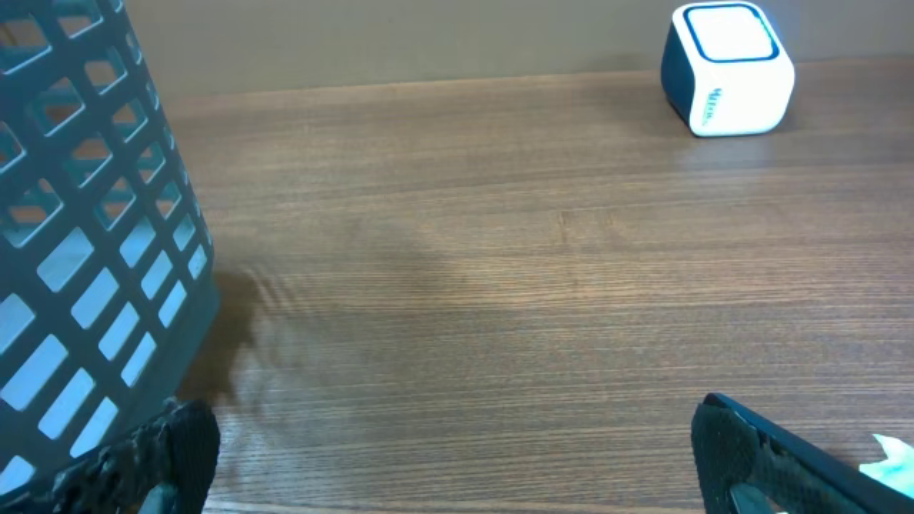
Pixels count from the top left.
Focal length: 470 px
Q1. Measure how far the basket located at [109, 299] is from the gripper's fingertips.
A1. It's 0.191 m.

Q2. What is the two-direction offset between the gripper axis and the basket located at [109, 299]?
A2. Go 0.155 m left and 0.035 m down.

